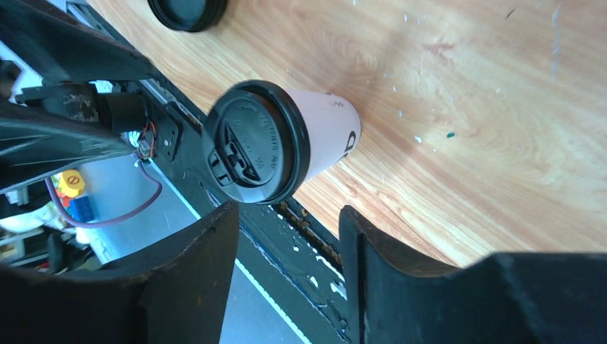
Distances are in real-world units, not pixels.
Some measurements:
The point at (x=556, y=188) lies at a distance from the point at (x=81, y=155) of about 0.297 m.
From the lens, the point at (x=556, y=188) is about 0.207 m away.
The point at (x=322, y=315) has a depth from the camera of 0.365 m.
Of the two, the point at (x=81, y=155) and the point at (x=431, y=168), the farther is the point at (x=431, y=168).
Relative to the camera, the point at (x=268, y=202) sits at a depth of 0.209 m.
Looking through the camera, the point at (x=142, y=22) is about 0.460 m away.
The distance of the point at (x=142, y=22) from the point at (x=322, y=315) is about 0.486 m.
Measured in 3D, the distance from the point at (x=431, y=168) to the point at (x=449, y=134) is 0.031 m.
